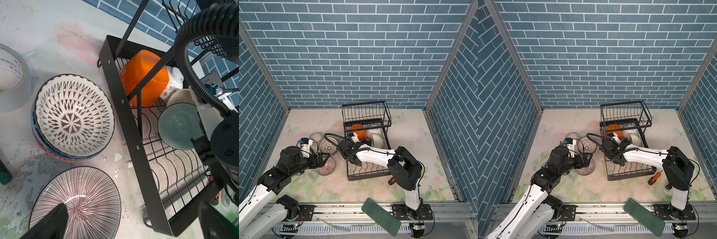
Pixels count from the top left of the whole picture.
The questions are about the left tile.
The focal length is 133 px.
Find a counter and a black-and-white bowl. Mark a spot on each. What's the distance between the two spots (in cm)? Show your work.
Counter: at (7, 20), depth: about 27.2 cm
Black-and-white bowl: at (72, 118), depth: about 23.0 cm
Offset across the image: about 24.1 cm
Depth offset = 27.2 - 23.0 = 4.2 cm
Straight-line distance = sqrt(offset across the image^2 + depth offset^2) = sqrt(24.1^2 + 4.2^2) = 24.5 cm
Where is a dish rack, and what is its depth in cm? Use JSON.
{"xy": [130, 124], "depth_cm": 27.3}
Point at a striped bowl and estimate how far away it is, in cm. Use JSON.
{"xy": [86, 196], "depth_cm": 23.0}
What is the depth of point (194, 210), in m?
0.30
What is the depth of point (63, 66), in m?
0.30
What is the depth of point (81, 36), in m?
0.36
